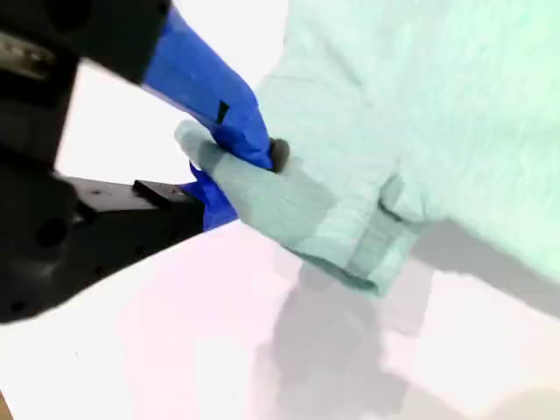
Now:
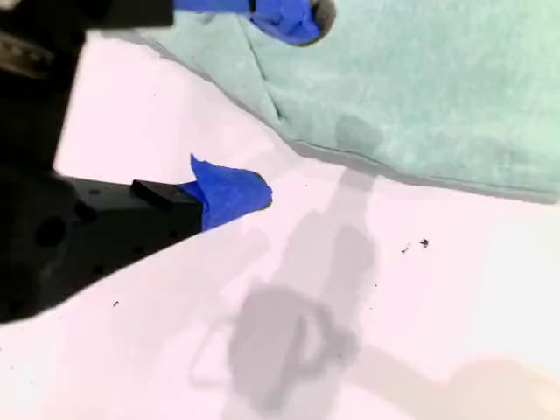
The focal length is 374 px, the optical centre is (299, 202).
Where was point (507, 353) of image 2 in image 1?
out of view
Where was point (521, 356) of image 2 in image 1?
out of view
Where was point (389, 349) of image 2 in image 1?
out of view
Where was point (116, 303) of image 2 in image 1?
out of view
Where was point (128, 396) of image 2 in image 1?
out of view
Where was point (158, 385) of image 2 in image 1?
out of view
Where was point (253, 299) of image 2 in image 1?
out of view
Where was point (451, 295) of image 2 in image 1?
out of view
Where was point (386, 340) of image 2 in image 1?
out of view
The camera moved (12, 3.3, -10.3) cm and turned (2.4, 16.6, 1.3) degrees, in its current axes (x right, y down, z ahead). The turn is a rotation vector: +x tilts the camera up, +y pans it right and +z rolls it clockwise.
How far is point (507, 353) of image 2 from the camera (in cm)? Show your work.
Same point in image 1: out of view, so can't triangulate
Depth by eye ≈ 12.9 cm
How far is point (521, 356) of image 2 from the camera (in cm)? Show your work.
Same point in image 1: out of view, so can't triangulate
Depth by eye ≈ 12.7 cm
